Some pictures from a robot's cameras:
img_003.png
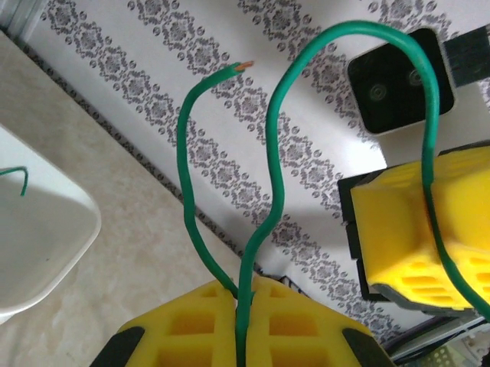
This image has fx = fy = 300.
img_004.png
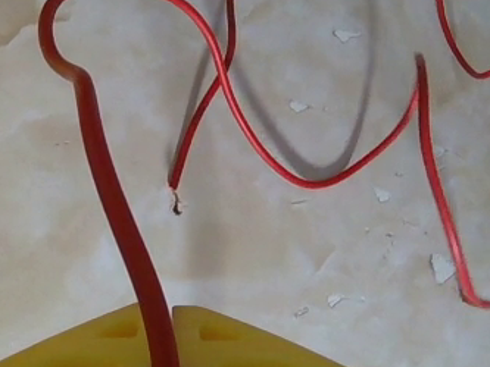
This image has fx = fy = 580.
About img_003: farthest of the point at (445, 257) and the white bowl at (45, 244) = The white bowl at (45, 244)
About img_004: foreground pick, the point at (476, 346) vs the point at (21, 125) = The point at (21, 125)
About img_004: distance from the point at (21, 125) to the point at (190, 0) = 9 cm
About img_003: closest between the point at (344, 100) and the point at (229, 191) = The point at (344, 100)
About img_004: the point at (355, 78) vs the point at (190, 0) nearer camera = The point at (190, 0)
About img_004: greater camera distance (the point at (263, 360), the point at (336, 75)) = The point at (336, 75)
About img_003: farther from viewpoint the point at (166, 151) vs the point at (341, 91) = The point at (166, 151)
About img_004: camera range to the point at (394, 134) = 28 cm
